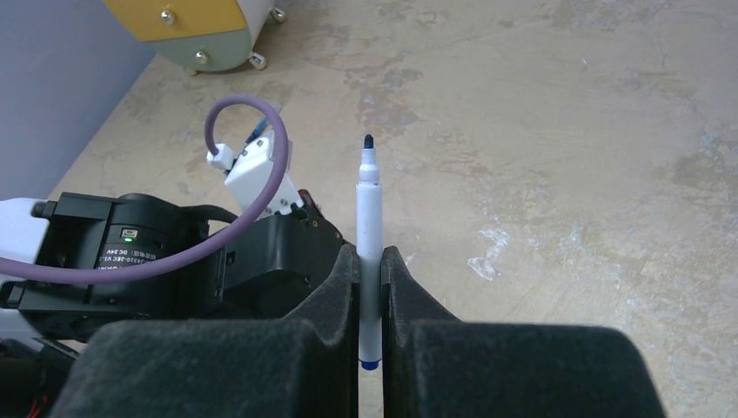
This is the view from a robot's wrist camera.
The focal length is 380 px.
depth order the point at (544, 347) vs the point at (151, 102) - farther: the point at (151, 102)
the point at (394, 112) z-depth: 0.540 m
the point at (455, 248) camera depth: 0.424 m
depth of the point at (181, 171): 0.602 m
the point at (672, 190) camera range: 0.390 m
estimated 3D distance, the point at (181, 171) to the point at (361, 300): 0.604 m
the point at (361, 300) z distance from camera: 0.091 m
